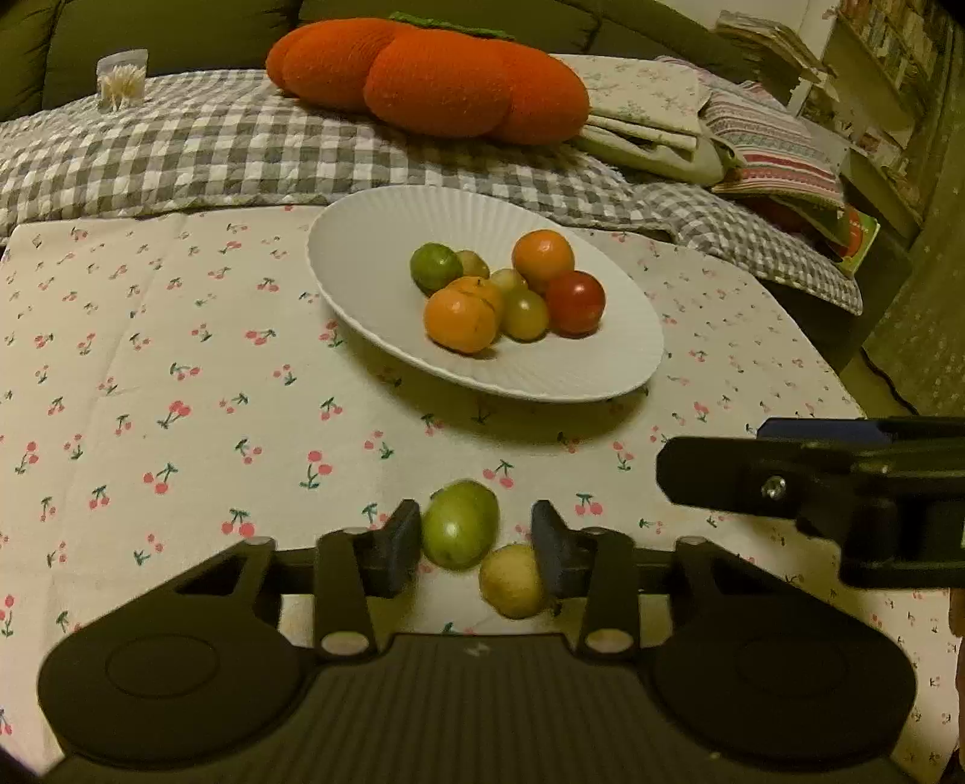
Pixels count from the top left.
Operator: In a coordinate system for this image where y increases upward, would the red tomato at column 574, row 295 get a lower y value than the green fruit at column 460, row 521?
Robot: no
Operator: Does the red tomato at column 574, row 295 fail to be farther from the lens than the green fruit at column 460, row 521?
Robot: no
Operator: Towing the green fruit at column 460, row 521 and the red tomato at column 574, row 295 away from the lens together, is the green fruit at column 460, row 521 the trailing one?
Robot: yes
